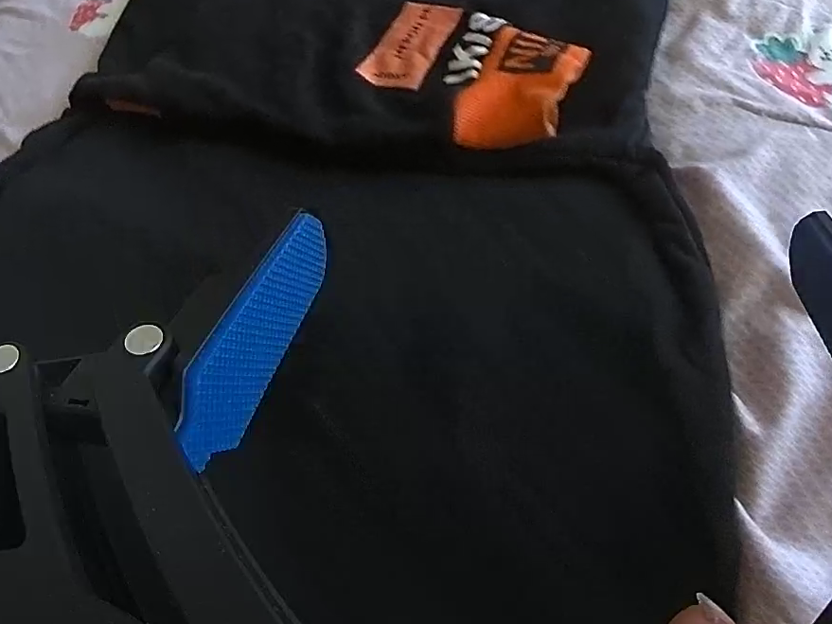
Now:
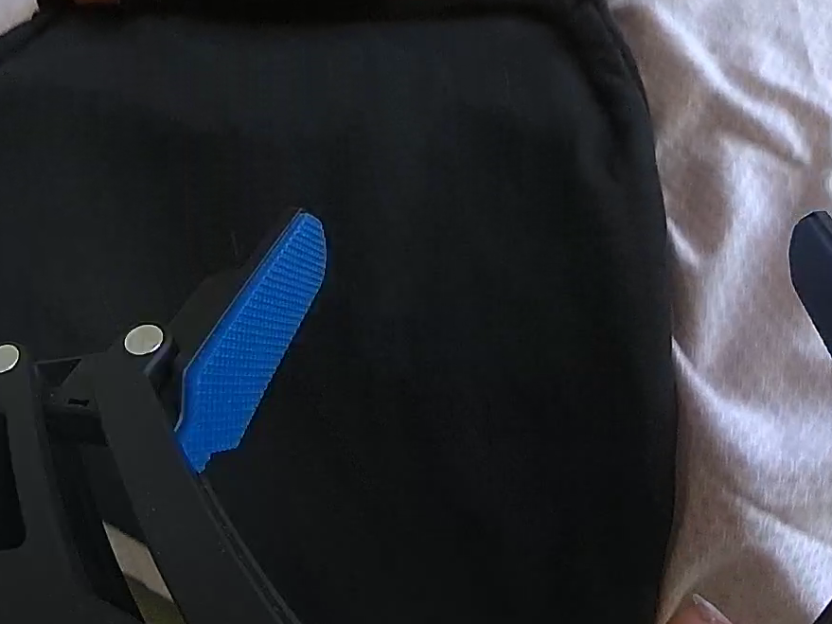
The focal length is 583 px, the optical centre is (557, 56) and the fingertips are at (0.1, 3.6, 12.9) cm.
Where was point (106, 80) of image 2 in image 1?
[154, 212]
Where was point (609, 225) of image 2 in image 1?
[684, 410]
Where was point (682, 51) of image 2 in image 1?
[746, 224]
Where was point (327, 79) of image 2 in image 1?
[395, 240]
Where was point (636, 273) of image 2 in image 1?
[707, 449]
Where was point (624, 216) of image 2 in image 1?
[697, 395]
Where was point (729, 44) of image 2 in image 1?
[786, 212]
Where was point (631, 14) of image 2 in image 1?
[694, 179]
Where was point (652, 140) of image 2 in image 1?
[718, 314]
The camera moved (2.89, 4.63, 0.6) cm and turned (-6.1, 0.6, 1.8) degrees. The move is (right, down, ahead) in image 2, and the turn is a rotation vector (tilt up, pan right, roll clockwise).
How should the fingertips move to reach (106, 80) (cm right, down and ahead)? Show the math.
In image 1: (154, 212)
Lens distortion: too large to triangulate
Depth by eye ≈ 22.7 cm
Right of the camera ≈ -22.6 cm
Down from the camera ≈ 1.2 cm
From the fingertips = (right, down, depth) - fingertips = (-22.6, 1.2, 22.7) - (0.1, 3.6, 12.9) = (-22.7, -2.4, 9.8) cm
Between the fingers? no
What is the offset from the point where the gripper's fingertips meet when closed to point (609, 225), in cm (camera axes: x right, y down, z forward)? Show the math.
In image 1: (684, 410)
Lens distortion: too large to triangulate
Depth by eye ≈ 18.0 cm
Right of the camera ≈ 1.6 cm
Down from the camera ≈ 5.4 cm
From the fingertips = (right, down, depth) - fingertips = (1.6, 5.4, 18.0) - (0.1, 3.6, 12.9) = (1.5, 1.8, 5.1) cm
Between the fingers? no
